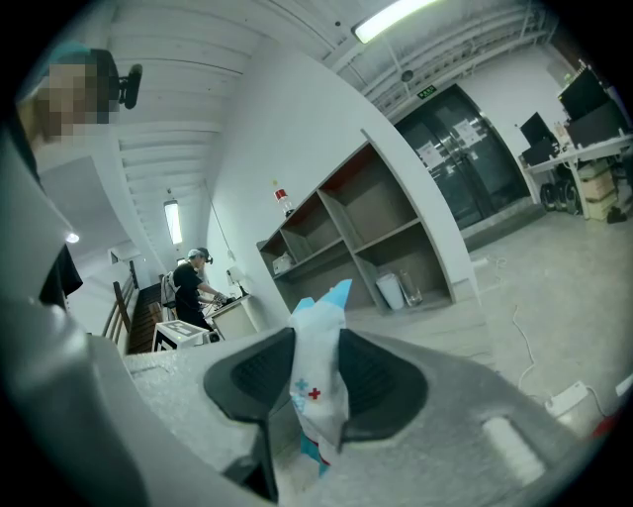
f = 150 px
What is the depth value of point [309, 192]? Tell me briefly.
Depth: 724 millimetres.
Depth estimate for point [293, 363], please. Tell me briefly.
Point [293, 363] sits about 94 millimetres away.
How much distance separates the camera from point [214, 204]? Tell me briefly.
It's roughly 1733 millimetres from the lens.
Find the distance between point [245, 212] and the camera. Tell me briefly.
Point [245, 212] sits about 1191 millimetres away.
